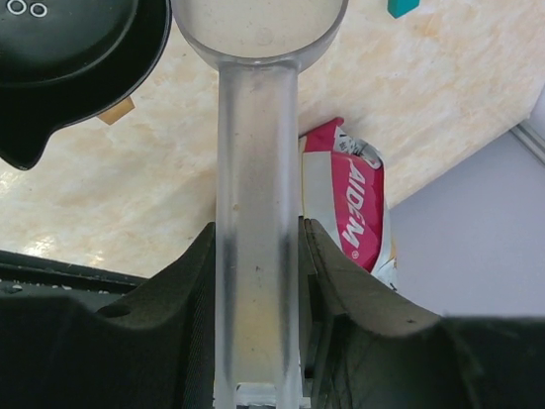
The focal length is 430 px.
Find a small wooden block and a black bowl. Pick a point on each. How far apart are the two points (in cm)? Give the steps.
Small wooden block: pixel (125, 107), depth ≈ 25.8 cm
Black bowl: pixel (14, 59), depth ≈ 22.4 cm
Offset in the image plane ≈ 5.2 cm
Depth offset = 25.8 − 22.4 = 3.4 cm
Distance = √(offset in the image plane² + depth offset²) = √(5.2² + 3.4²) = 6.2 cm
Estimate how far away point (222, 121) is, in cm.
12.6
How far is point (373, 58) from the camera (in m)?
0.435
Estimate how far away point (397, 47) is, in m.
0.438
